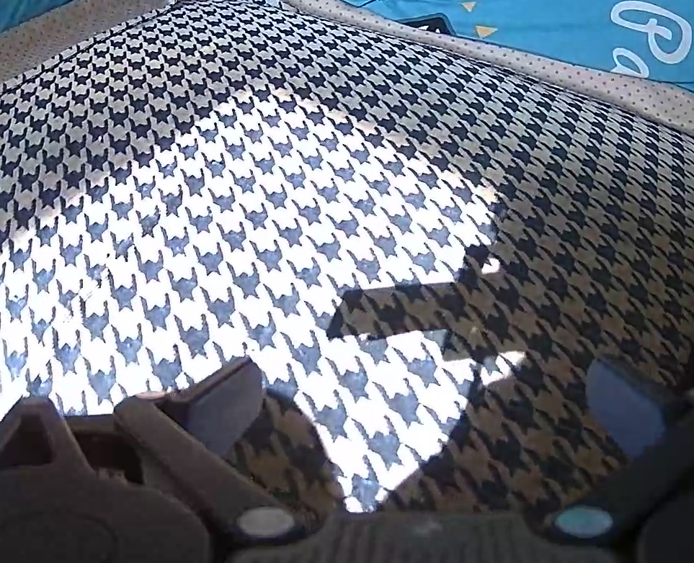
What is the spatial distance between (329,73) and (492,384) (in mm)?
293

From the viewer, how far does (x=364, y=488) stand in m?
0.199

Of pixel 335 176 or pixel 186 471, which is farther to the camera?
pixel 335 176

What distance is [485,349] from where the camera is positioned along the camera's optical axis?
251 millimetres

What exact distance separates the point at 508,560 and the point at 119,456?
6.5cm

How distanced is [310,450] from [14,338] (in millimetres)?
152

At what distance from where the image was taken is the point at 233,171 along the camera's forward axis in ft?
1.074

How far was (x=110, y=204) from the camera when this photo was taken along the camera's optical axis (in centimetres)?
29.2

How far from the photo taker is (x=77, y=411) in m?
0.206

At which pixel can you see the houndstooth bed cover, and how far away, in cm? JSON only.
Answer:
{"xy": [269, 174], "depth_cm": 32.9}

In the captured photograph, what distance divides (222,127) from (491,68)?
10.24 inches

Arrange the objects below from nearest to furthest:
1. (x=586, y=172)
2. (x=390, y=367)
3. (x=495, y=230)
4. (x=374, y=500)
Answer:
(x=374, y=500), (x=390, y=367), (x=495, y=230), (x=586, y=172)

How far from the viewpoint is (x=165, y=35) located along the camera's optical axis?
1.460ft

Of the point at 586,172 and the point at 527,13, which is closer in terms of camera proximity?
the point at 586,172

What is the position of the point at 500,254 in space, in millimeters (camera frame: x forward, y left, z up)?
(297, -87, 15)

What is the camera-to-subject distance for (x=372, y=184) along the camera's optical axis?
0.328 m

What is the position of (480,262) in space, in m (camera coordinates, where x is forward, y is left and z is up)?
(0.291, -0.073, 0.010)

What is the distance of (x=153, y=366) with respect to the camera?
224 millimetres
